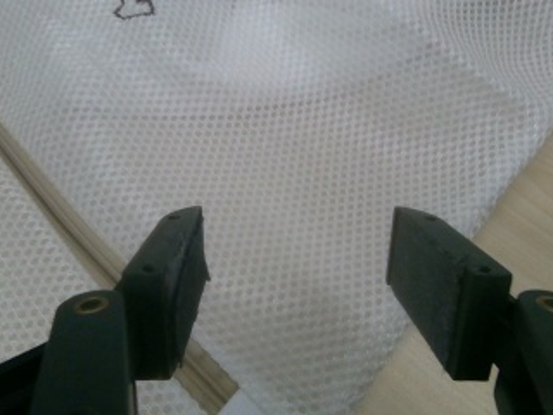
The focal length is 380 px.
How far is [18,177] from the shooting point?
17.8 cm

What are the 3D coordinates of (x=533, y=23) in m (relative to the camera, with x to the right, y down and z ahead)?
(0.146, -0.105, 0.219)

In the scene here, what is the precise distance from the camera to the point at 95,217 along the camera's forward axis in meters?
0.167

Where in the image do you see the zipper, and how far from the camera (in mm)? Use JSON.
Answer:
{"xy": [26, 182], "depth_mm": 177}

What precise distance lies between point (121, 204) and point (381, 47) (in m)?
0.161

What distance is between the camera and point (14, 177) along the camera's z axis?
0.582 feet

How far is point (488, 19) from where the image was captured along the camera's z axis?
0.724ft

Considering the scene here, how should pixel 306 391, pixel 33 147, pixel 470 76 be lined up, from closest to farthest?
pixel 306 391
pixel 33 147
pixel 470 76

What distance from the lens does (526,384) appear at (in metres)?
0.063

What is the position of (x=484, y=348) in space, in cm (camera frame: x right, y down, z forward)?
(4.0, 2.7, 7.3)

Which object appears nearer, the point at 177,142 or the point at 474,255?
the point at 474,255

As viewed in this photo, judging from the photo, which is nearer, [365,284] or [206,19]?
[365,284]

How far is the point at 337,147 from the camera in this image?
191 mm

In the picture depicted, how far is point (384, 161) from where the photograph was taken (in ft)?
0.616

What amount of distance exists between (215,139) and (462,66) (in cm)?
14.1

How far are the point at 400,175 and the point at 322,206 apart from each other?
0.043 metres

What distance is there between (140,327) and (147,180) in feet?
0.397

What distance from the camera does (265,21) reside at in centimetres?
21.2
